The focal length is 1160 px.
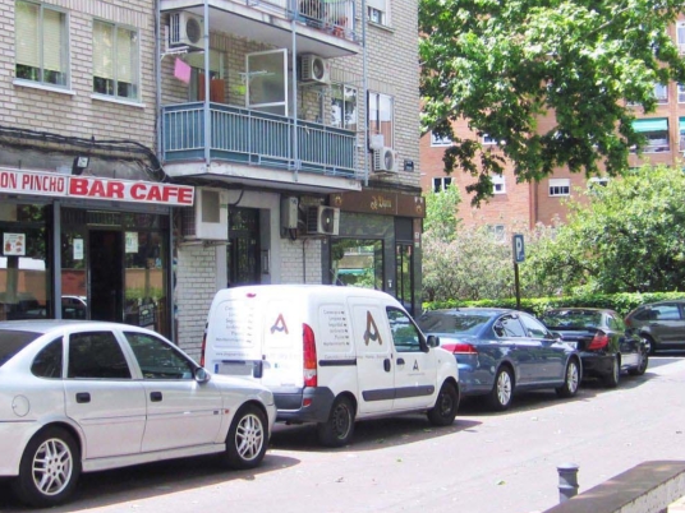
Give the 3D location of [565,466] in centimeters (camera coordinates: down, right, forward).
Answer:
(124, 131, 694)

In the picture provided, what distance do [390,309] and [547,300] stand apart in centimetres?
2631

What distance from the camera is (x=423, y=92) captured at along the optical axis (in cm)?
3102

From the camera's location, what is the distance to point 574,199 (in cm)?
5880

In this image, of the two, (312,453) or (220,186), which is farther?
(220,186)

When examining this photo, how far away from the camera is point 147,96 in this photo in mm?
18738

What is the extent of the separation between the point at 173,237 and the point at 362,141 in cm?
659

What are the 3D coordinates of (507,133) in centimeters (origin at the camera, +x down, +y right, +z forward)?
(-310, 415, 2941)

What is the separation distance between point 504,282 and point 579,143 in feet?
53.5

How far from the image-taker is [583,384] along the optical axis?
23044 mm

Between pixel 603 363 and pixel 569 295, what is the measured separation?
2059 cm

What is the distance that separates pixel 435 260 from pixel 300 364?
105 ft

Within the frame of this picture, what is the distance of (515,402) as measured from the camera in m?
19.8

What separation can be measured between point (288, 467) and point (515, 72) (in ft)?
59.8

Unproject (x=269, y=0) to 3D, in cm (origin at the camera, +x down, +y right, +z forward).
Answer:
(-454, -131, 2047)

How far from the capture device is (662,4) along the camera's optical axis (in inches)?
1050

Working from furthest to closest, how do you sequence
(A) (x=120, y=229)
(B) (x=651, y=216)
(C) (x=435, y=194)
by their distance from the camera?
(C) (x=435, y=194)
(B) (x=651, y=216)
(A) (x=120, y=229)

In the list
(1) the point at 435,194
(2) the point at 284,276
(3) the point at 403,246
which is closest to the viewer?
(2) the point at 284,276

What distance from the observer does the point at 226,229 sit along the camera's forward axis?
20120 mm

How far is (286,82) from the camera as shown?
20.8m

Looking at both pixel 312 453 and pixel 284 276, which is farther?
pixel 284 276

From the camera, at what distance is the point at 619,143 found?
29035 mm

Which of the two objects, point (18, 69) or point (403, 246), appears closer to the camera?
point (18, 69)
